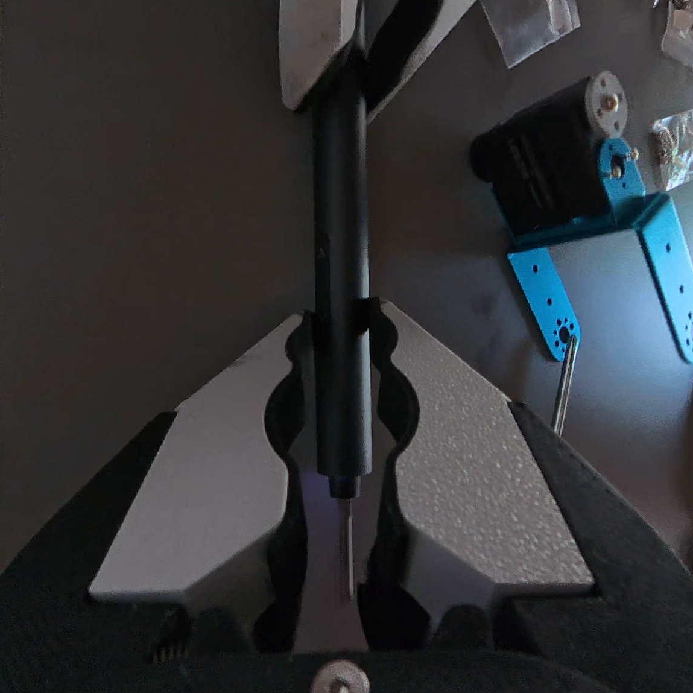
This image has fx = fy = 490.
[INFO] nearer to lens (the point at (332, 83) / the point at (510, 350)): The point at (332, 83)
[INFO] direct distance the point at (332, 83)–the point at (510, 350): 5.0 in
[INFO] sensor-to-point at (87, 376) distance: 4.9 in
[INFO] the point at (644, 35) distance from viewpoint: 10.6 in
